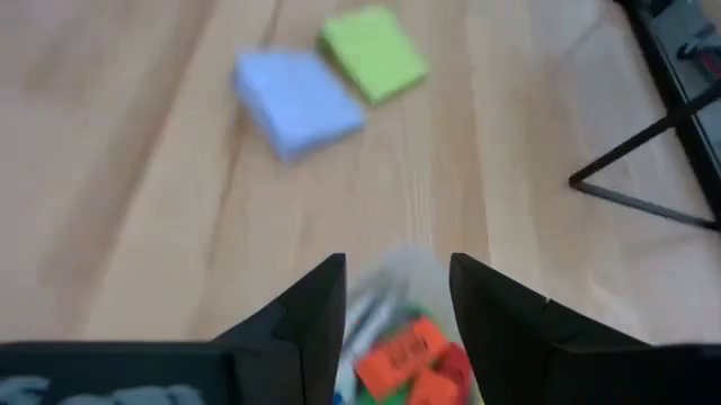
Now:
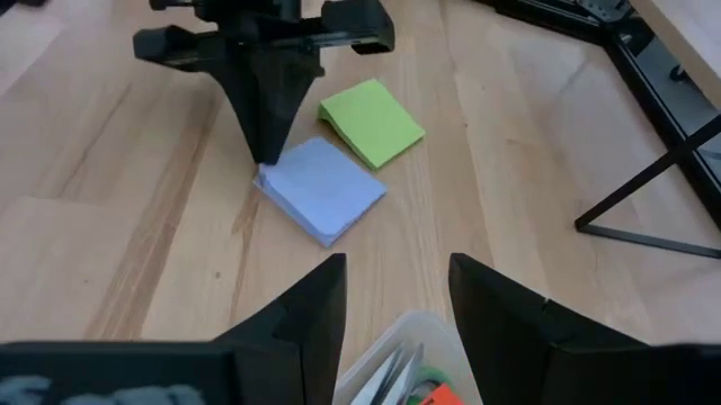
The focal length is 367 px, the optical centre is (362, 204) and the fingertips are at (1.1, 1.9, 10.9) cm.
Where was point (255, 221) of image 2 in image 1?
[242, 142]
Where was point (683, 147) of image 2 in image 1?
[682, 110]
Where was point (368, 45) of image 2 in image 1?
out of view
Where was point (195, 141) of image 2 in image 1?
[180, 53]
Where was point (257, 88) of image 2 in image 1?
out of view
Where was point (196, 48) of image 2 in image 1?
out of view
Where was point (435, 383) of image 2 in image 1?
[416, 315]
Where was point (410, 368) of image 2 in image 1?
[392, 302]
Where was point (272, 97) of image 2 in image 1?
out of view
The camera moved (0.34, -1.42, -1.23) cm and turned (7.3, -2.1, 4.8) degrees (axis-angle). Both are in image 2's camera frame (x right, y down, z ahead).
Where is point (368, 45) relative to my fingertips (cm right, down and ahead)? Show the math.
Same point in image 1: out of view, so can't triangulate
Depth ≈ 25.1 cm
Right of the camera = (x − centre x) × depth ÷ focal length = (368 − 362) × 25.1 ÷ 367 = 0.4 cm
Down from the camera = (y − centre y) × depth ÷ focal length = (45 − 204) × 25.1 ÷ 367 = -10.9 cm
From the fingertips = (right, down, depth) − fingertips = (0.4, -10.9, 25.1) − (1.1, 1.9, 10.9) = (-0.7, -12.8, 14.2) cm
Between the fingers? no
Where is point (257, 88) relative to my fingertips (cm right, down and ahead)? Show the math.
Same point in image 1: out of view, so can't triangulate
Depth ≈ 25.3 cm
Right of the camera = (x − centre x) × depth ÷ focal length = (257 − 362) × 25.3 ÷ 367 = -7.2 cm
Down from the camera = (y − centre y) × depth ÷ focal length = (88 − 204) × 25.3 ÷ 367 = -8.0 cm
From the fingertips = (right, down, depth) − fingertips = (-7.2, -8.0, 25.3) − (1.1, 1.9, 10.9) = (-8.3, -9.9, 14.4) cm
Between the fingers? no
